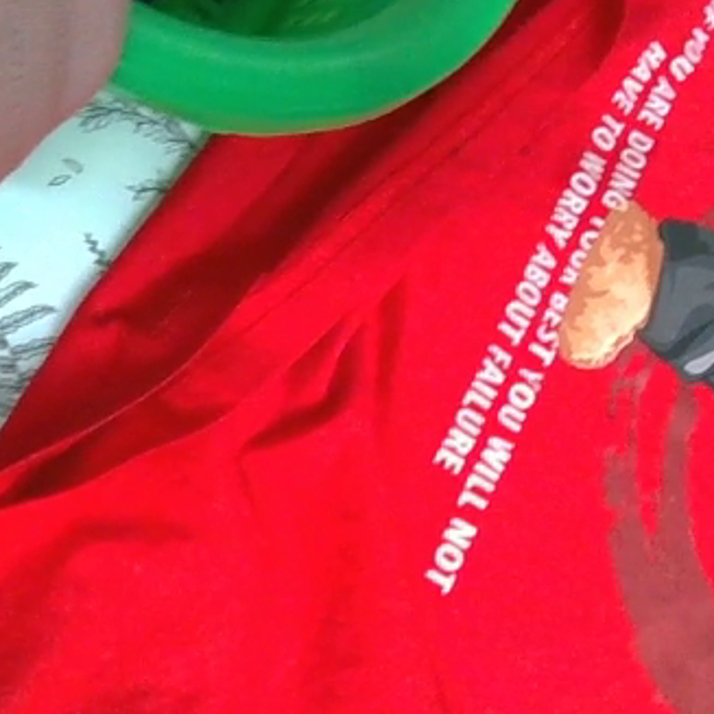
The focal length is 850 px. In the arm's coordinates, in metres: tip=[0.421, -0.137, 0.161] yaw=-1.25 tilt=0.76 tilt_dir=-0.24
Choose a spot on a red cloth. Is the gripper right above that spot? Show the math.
Red cloth: at (208, 538)
Where the gripper would land: (158, 530)
Error right in the image ≈ 0.013 m
Error up in the image ≈ -0.003 m
Image right, in the arm's axes = (cos(yaw), sin(yaw)) = (cos(-1.25), sin(-1.25)) = (0.315, -0.949)
Image up, in the arm's axes = (-sin(yaw), cos(yaw)) = (0.949, 0.315)
Move = error right * image right + error up * image up = 0.013 * (0.315, -0.949) + (-0.003) * (0.949, 0.315) = (0.001, -0.013) m
Goal = tip + move = (0.421, -0.137) + (0.001, -0.013) = (0.422, -0.150) m
Distance to move = sqrt(0.001^2 + (-0.013)^2) = 0.013 m
Lined up (within 0.02 m)? 0.013 < 0.02, so yes
